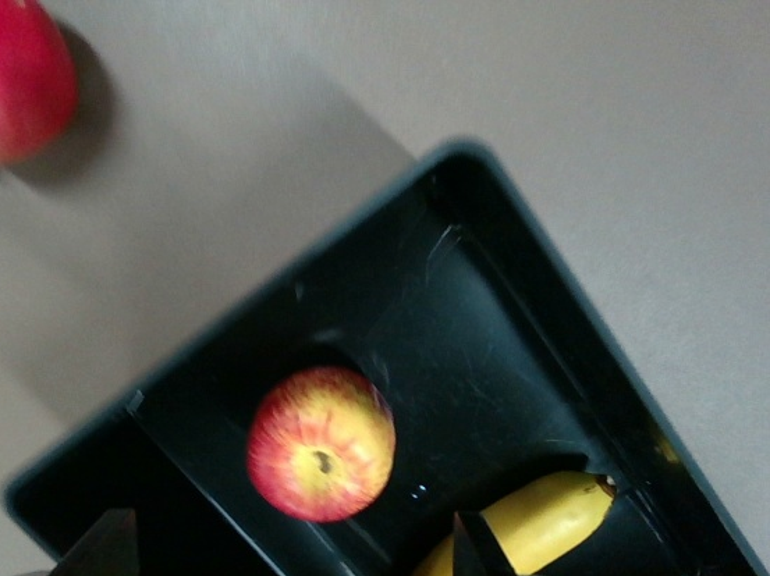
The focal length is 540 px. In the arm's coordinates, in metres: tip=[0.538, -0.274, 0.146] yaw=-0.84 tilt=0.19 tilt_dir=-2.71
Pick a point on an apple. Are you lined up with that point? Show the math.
Apple: at (322, 432)
Spot straight below the gripper: (317, 423)
Gap right in the picture: about 0.002 m
Gap up in the picture: about -0.005 m
Picture right, in the arm's axes = (cos(yaw), sin(yaw)) = (cos(-0.84), sin(-0.84)) = (0.667, -0.745)
Picture up, in the arm's axes = (-sin(yaw), cos(yaw)) = (0.745, 0.667)
Move = gap right * picture right + gap up * picture up = 0.002 * (0.667, -0.745) + (-0.005) * (0.745, 0.667) = (-0.002, -0.005) m
New position = tip + move = (0.538, -0.274) + (-0.002, -0.005) = (0.536, -0.279) m
Length of the move = sqrt((-0.002)^2 + (-0.005)^2) = 0.005 m
Lined up (within 0.02 m)? 0.005 < 0.02, so yes
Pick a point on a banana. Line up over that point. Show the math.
Banana: at (539, 522)
Spot straight below the gripper: (317, 423)
Gap right in the picture: about 0.117 m
Gap up in the picture: about -0.072 m
Picture right, in the arm's axes = (cos(yaw), sin(yaw)) = (cos(-0.84), sin(-0.84)) = (0.667, -0.745)
Picture up, in the arm's axes = (-sin(yaw), cos(yaw)) = (0.745, 0.667)
Move = gap right * picture right + gap up * picture up = 0.117 * (0.667, -0.745) + (-0.072) * (0.745, 0.667) = (0.024, -0.135) m
New position = tip + move = (0.538, -0.274) + (0.024, -0.135) = (0.562, -0.409) m
Length of the move = sqrt(0.024^2 + (-0.135)^2) = 0.137 m
Lined up before moving (within 0.02 m)? 0.137 >= 0.02, so no
